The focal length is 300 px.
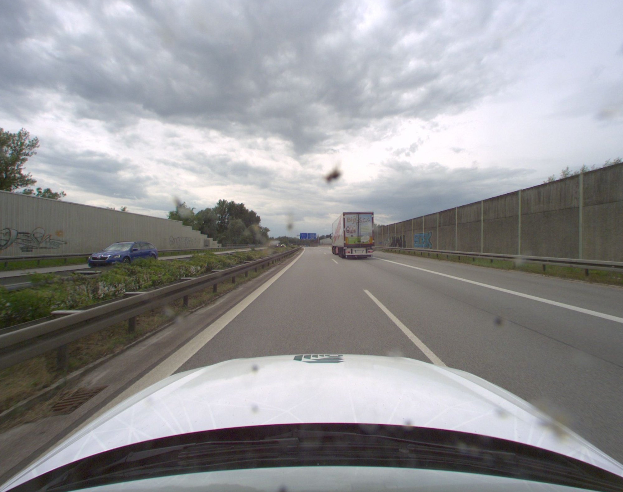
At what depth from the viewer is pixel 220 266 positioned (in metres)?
10.2

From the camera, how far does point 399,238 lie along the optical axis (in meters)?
42.4

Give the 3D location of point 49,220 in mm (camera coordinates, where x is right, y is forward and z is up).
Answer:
(-18213, 21118, 1794)

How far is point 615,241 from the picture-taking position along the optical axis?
11.2 meters

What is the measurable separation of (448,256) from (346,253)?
25.5 feet

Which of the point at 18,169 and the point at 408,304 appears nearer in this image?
the point at 408,304

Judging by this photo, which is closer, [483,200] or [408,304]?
[408,304]

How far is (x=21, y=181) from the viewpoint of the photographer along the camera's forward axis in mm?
40750

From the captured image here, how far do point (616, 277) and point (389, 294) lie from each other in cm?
808

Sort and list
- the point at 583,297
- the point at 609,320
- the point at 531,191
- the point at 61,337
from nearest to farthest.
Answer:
1. the point at 61,337
2. the point at 609,320
3. the point at 583,297
4. the point at 531,191

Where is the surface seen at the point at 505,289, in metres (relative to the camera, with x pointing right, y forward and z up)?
(5.68, 8.80, -1.25)

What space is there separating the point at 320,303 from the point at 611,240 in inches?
470

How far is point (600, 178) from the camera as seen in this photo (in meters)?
11.8

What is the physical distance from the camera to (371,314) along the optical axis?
629cm

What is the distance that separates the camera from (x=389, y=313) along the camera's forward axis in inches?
247

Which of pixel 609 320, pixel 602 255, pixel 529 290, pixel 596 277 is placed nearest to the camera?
pixel 609 320

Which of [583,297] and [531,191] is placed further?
[531,191]

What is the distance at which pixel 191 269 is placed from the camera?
867 centimetres

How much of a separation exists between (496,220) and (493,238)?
1152mm

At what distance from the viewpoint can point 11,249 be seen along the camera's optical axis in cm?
1846

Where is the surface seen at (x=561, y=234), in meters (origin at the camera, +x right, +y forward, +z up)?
(11.56, 13.79, 0.53)

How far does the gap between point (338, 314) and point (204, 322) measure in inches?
106

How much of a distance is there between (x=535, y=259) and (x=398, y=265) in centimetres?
680
